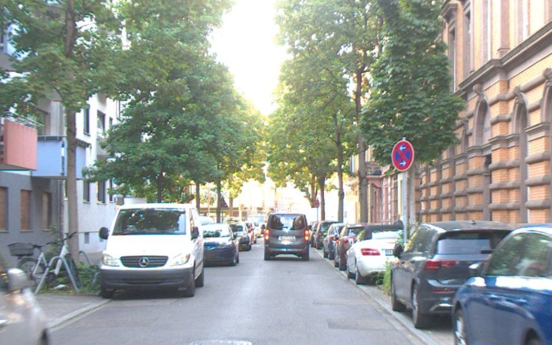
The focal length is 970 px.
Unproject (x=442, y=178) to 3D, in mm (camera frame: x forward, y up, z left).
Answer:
(39792, -233, -6907)

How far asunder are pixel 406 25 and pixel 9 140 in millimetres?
11149

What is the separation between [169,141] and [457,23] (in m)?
12.1

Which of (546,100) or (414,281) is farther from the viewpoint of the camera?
(546,100)

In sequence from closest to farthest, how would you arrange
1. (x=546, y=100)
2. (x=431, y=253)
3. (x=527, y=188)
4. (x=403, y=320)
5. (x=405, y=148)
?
(x=431, y=253)
(x=403, y=320)
(x=405, y=148)
(x=546, y=100)
(x=527, y=188)

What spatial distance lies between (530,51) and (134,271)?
12.6 meters

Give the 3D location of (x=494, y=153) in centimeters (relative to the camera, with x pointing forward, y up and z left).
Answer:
(2917, 57, -663)

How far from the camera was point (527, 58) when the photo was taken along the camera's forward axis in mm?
26022

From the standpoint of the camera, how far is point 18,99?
2073 cm

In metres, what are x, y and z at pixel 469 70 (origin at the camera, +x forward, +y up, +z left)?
(35.46, 3.57, -7.11)

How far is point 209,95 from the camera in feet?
115

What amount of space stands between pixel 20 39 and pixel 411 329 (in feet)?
41.9

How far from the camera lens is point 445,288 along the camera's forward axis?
42.7ft

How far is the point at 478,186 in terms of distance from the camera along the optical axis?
31972 mm

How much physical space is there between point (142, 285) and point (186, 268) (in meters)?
0.92

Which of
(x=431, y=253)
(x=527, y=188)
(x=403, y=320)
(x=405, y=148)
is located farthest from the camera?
(x=527, y=188)

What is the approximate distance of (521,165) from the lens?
27478mm

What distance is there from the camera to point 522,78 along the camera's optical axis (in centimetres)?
2676

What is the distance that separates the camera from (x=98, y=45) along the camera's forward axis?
26026 mm

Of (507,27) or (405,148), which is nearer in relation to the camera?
(405,148)

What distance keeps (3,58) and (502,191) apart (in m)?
14.4

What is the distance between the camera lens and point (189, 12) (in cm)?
2065
